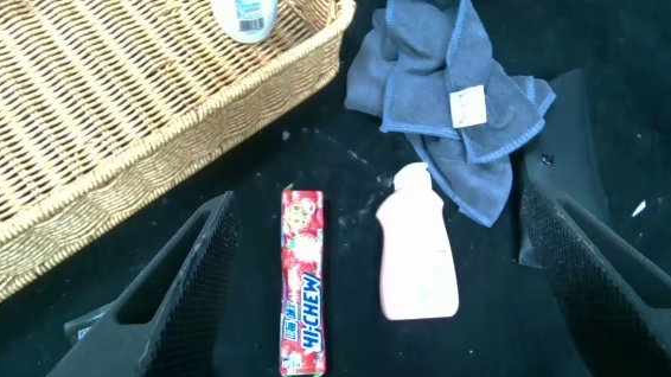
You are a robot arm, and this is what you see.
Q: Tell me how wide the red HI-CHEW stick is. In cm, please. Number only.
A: 2.6
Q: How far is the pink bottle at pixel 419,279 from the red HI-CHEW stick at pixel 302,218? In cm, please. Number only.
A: 9.2
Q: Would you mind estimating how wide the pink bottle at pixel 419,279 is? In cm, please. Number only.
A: 4.5
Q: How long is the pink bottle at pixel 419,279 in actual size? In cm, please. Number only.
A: 11.4
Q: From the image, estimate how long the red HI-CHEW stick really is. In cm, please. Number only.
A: 12.5
